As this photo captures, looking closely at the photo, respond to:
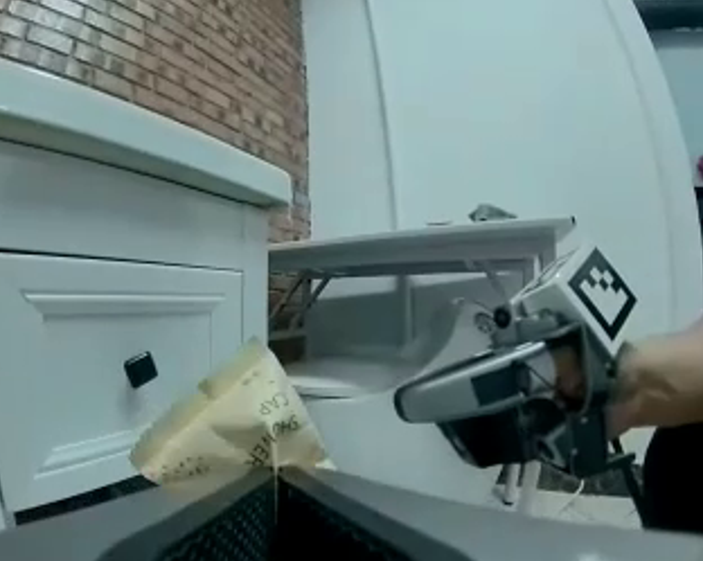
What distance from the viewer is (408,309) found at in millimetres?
1167

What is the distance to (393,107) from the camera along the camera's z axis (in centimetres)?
124.6

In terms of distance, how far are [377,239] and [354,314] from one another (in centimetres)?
64.4

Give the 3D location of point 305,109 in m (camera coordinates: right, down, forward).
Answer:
(-0.172, -0.744, 1.387)

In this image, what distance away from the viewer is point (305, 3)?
4.586 feet

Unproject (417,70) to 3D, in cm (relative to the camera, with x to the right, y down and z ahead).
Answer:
(28.1, -78.4, 121.2)

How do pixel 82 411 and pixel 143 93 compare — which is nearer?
pixel 82 411

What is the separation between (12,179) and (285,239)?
1044 millimetres

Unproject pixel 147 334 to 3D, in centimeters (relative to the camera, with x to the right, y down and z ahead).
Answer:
(-20.2, 5.5, 29.7)

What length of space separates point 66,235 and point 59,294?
0.174 ft

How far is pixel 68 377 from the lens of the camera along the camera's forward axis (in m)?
0.220

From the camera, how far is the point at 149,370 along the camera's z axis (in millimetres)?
286

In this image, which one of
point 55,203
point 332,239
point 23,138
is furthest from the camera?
point 332,239

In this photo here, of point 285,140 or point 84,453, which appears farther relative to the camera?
point 285,140

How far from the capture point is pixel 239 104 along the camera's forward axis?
103.2 centimetres

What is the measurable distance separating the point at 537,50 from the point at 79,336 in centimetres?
149.2

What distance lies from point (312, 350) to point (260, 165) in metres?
0.952

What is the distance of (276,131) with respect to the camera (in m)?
1.202

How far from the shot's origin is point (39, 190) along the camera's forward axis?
0.201 metres

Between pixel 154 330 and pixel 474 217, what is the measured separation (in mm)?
585

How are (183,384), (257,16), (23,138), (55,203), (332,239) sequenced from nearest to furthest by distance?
(23,138) < (55,203) < (183,384) < (332,239) < (257,16)

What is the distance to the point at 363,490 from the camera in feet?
0.298

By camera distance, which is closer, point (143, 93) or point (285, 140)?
point (143, 93)
